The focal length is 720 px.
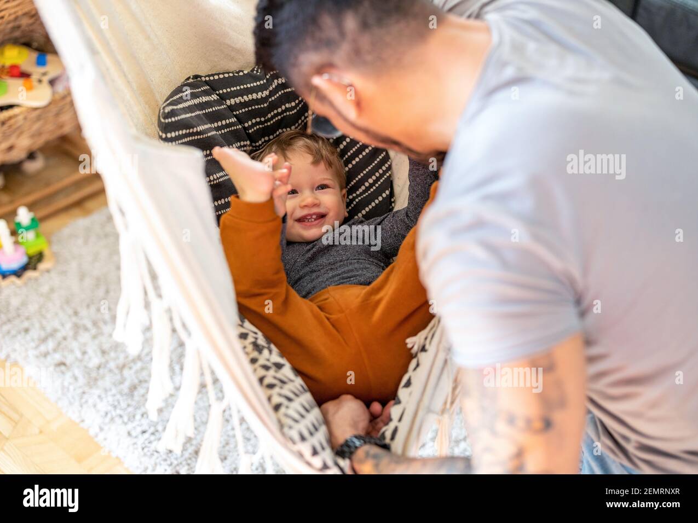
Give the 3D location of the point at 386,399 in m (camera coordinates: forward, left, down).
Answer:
(1.16, -0.06, 0.22)

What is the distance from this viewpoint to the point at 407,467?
886mm

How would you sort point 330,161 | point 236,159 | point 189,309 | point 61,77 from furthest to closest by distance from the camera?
point 61,77 → point 330,161 → point 236,159 → point 189,309

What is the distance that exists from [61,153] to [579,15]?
1836 millimetres

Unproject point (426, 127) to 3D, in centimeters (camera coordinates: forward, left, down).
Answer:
(79, -9, -15)

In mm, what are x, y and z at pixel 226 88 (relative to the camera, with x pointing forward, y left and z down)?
(1493, 252, -357)

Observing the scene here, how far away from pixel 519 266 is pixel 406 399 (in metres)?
0.45

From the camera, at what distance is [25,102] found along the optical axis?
5.78 feet

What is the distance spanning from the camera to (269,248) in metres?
1.11

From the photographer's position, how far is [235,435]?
4.93ft

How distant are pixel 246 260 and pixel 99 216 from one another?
3.57 feet

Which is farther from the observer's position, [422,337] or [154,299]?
[422,337]

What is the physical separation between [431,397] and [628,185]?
0.48 metres

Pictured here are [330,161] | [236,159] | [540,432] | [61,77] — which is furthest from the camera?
[61,77]

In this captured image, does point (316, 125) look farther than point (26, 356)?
No

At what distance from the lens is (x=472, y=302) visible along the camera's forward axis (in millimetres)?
632

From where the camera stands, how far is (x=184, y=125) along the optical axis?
134 centimetres

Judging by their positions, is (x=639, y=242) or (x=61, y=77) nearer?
(x=639, y=242)

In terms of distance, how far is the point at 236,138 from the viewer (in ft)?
4.84

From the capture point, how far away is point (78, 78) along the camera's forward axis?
0.80m

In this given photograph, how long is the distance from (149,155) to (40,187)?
4.84 feet

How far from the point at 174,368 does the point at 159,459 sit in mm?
242

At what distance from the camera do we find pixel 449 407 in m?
1.06
